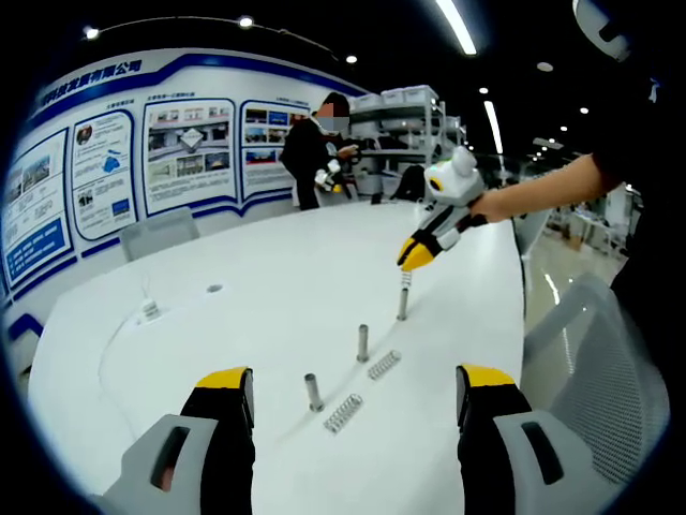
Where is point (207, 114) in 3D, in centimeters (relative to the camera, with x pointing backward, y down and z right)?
(-148.8, -140.9, -135.7)

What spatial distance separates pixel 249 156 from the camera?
6.640ft

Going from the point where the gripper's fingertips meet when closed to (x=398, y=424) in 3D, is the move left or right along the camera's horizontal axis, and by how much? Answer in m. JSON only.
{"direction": "right", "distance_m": 0.048}

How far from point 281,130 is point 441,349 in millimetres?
2686

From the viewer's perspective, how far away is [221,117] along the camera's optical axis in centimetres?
161.6

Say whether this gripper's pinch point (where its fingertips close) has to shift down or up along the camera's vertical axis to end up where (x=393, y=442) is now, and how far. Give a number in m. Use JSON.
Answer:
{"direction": "down", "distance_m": 0.126}

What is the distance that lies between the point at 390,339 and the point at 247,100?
8.431 ft

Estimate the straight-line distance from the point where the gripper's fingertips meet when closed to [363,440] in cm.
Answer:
14.1

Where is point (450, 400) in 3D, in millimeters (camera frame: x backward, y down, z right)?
(-218, 166, 121)

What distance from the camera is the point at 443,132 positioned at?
2292 mm

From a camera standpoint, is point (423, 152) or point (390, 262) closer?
point (390, 262)

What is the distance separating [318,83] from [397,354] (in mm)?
3277

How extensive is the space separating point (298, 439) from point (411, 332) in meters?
0.24

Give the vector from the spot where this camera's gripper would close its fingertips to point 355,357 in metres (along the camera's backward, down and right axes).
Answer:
(-0.182, 0.074, 0.003)

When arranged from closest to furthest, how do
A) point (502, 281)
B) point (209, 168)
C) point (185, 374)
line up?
1. point (185, 374)
2. point (502, 281)
3. point (209, 168)

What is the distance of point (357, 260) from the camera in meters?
0.62

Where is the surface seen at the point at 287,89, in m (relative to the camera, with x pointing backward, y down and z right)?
(-2.042, -2.053, -0.743)

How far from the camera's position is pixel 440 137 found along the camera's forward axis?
2.24m

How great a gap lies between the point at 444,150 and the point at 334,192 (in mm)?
1910

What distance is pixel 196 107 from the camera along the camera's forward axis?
137.2 centimetres

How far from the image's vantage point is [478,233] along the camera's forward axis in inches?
36.22

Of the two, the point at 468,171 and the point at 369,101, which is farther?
the point at 369,101

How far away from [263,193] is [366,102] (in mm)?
1675

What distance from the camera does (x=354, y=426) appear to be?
0.20 meters

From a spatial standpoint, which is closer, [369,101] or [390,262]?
[390,262]

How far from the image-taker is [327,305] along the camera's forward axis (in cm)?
42.1

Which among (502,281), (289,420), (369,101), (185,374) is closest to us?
(289,420)
